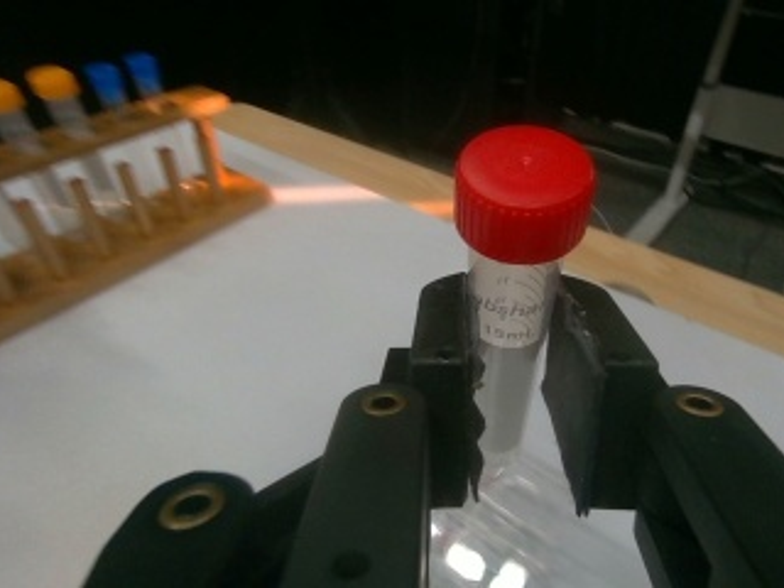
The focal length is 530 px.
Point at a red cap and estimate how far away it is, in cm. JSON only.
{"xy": [525, 172], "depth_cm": 6.3}
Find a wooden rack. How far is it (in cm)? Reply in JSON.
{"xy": [23, 285], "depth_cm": 33.6}
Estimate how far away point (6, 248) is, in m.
0.39
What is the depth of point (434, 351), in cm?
7.7
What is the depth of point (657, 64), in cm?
192.6
